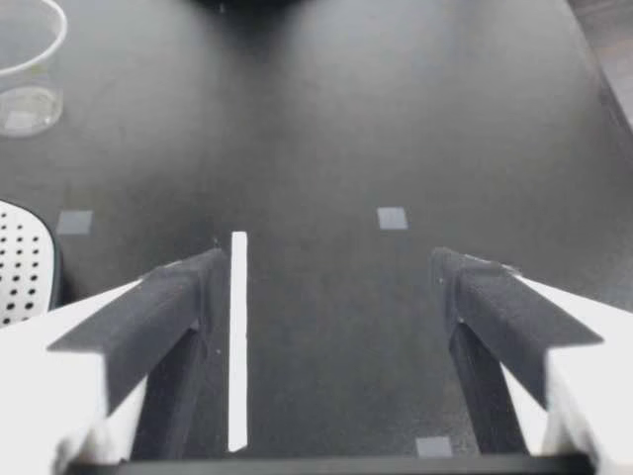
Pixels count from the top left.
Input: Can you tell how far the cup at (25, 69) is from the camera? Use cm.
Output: Roughly 39.8 cm.
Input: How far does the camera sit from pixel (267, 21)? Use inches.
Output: Roughly 22.0 in.
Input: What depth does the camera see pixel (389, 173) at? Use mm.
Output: Roughly 465 mm.
